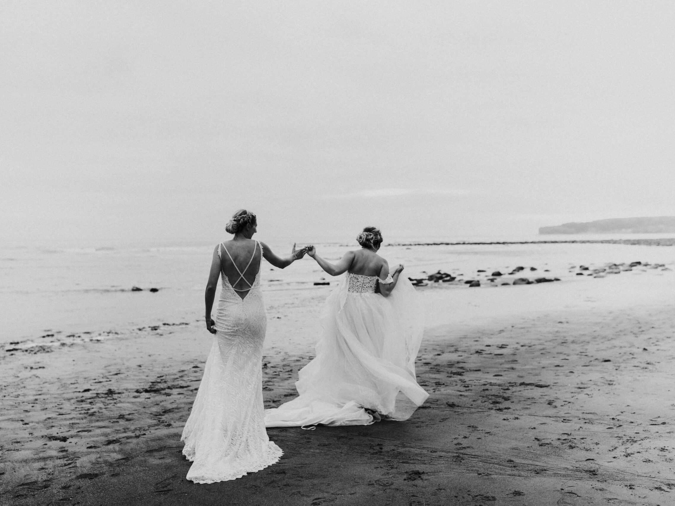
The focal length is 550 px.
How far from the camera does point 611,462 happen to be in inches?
199

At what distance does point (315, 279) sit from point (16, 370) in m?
20.6

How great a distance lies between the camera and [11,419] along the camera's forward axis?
699cm

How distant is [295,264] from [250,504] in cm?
3883

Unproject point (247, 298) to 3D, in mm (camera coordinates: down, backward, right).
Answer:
(485, -5835, -942)

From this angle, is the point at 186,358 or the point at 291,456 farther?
the point at 186,358

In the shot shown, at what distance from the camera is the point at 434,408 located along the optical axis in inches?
285

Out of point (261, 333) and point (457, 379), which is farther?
point (457, 379)

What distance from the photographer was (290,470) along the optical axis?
516cm

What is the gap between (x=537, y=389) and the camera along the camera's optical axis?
8.02 m

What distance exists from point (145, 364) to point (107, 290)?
15486mm

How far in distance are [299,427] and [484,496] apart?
2630 mm

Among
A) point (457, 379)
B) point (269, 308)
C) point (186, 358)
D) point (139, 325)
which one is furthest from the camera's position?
point (269, 308)

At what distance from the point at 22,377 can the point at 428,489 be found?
305 inches

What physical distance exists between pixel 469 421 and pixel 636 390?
2.77m

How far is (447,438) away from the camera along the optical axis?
6006mm

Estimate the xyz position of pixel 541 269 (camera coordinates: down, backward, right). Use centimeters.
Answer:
(104, -3559, 1311)

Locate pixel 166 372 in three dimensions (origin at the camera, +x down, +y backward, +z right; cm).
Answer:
(210, -971, -299)

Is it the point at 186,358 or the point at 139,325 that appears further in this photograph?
the point at 139,325

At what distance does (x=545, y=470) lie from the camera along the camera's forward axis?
496cm

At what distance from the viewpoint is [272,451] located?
560 cm

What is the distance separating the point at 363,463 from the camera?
5298 mm

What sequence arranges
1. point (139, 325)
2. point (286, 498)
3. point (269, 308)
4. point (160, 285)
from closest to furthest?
point (286, 498), point (139, 325), point (269, 308), point (160, 285)
